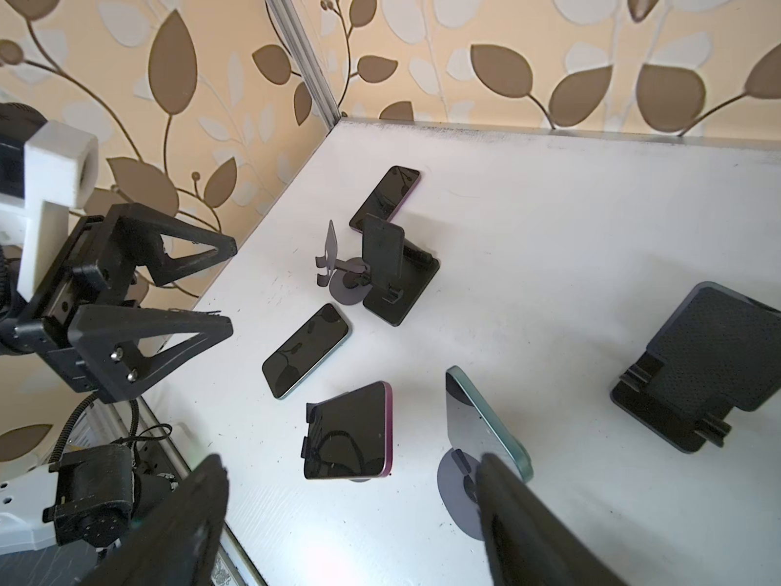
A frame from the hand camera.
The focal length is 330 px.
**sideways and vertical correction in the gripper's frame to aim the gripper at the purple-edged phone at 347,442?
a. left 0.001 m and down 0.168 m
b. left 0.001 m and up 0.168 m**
a. left 0.001 m and down 0.168 m

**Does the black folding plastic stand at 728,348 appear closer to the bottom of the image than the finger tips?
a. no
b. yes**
a. no

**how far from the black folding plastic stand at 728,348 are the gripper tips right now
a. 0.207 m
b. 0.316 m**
b. 0.316 m

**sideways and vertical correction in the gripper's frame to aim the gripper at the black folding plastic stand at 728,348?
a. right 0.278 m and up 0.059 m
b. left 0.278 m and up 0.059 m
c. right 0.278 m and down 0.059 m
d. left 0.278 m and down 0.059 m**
c. right 0.278 m and down 0.059 m

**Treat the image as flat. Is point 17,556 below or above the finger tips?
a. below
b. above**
a. below

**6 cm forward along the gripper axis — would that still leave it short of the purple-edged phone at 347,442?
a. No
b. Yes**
b. Yes

